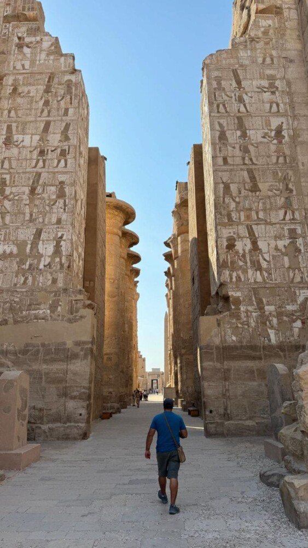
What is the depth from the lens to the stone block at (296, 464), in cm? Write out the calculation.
Edge pixels: (283, 462), (306, 470)
Real size across the view ≈ 24.6 cm
Size in pixels = √((306 - 283)² + (470 - 462)²) = 24 px
Focal length ≈ 390 px
Distance from the camera = focal length × real size / size in pixels = 390 × 24.6 / 24 = 399.8 cm
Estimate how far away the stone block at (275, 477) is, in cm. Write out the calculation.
Edge pixels: (259, 474), (287, 474)
Real size across the view ≈ 31.8 cm
Size in pixels = 287 - 259 = 28 px
Distance from the camera = focal length × real size / size in pixels = 390 × 31.8 / 28 = 442.9 cm
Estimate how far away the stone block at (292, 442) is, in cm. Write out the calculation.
Edge pixels: (287, 425), (298, 458)
Real size across the view ≈ 36.5 cm
Size in pixels = √((298 - 287)² + (458 - 425)²) = 35 px
Distance from the camera = focal length × real size / size in pixels = 390 × 36.5 / 35 = 406.7 cm
